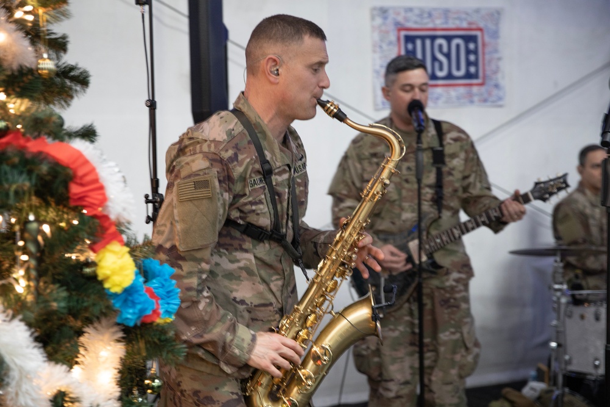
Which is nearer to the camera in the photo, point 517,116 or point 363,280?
point 363,280

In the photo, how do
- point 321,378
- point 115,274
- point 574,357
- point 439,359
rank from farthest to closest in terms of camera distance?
point 574,357, point 439,359, point 321,378, point 115,274

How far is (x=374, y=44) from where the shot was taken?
4.70 meters

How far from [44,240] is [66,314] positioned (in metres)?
0.18

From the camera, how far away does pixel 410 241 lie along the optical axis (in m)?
3.71

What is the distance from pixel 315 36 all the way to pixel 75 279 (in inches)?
50.9

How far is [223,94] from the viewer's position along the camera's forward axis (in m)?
2.94

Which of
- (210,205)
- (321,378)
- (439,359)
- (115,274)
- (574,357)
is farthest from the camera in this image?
(574,357)

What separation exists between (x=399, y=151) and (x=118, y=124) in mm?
2004

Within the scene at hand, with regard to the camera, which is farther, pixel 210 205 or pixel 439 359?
pixel 439 359

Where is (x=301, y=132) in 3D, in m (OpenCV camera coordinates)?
(-0.03, -0.50, 4.50)

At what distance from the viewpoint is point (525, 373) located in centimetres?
543

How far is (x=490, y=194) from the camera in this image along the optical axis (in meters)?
3.79

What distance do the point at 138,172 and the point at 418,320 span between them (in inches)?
76.8

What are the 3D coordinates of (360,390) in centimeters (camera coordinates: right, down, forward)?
(43, 145, 495)

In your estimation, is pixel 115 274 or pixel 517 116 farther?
pixel 517 116

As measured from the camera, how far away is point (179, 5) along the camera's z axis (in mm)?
4062

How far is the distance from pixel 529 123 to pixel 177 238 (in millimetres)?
4022

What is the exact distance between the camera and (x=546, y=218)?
5.36 meters

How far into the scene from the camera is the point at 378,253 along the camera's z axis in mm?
2379

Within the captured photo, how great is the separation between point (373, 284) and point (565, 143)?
2598 mm

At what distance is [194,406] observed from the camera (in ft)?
6.89

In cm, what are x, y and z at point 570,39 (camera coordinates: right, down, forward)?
(221, -136, 533)
